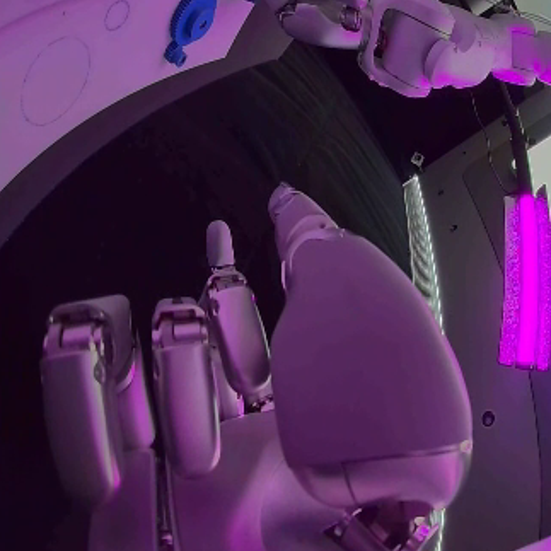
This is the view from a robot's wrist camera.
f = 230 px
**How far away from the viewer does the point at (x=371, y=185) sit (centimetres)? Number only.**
190.0

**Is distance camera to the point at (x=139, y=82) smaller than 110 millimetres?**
No

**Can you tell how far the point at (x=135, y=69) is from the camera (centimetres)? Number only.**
17.9

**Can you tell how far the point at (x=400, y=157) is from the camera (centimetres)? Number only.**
257.3

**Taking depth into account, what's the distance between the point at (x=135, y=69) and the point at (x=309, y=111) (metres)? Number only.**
1.582

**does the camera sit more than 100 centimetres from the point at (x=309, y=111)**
Yes

